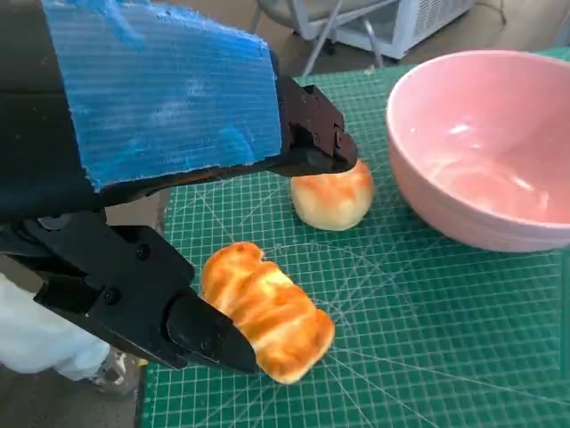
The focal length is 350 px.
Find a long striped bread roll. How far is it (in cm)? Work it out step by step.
Position in the image: (267, 310)
Endpoints: (210, 257), (315, 362)
Size in pixels = √((315 − 210)² + (362 − 257)²) = 148 px
Physical size ≈ 10.7 cm
Depth = focal length × physical size / size in pixels = 350 × 10.7 / 148 = 25.3 cm
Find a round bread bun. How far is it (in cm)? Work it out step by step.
Position in the image: (334, 199)
Endpoints: (295, 209), (374, 188)
Size in pixels = √((374 − 295)² + (209 − 188)²) = 82 px
Physical size ≈ 7.2 cm
Depth = focal length × physical size / size in pixels = 350 × 7.2 / 82 = 30.7 cm
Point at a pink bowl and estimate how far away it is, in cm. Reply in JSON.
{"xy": [485, 147], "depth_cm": 34.9}
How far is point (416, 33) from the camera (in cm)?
150.5
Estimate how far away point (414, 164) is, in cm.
24.3
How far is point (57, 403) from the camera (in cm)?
91.7
